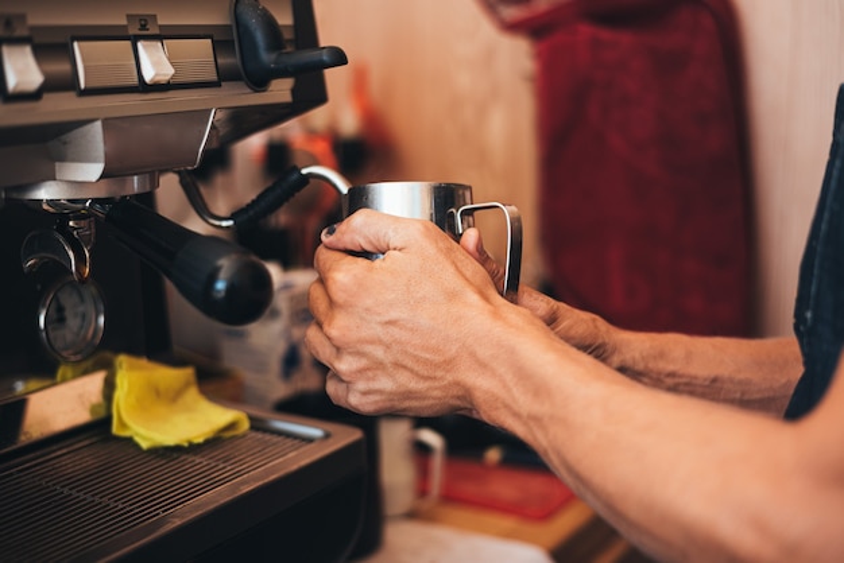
Is the separation between the portafilter handle seen at 194,263 and the camera under 2 metres? (yes/no)
Yes.
Need to know if the spot at 614,195 is further from the camera than the spot at 273,480. (yes/no)
Yes.
Find the depth of the yellow cloth seen at 166,406. Measure in m.
1.105
Looking at this photo, what's the depth of the spot at 719,354 in m?
1.155
Depth reading at the spot at 775,379 in m?
1.146
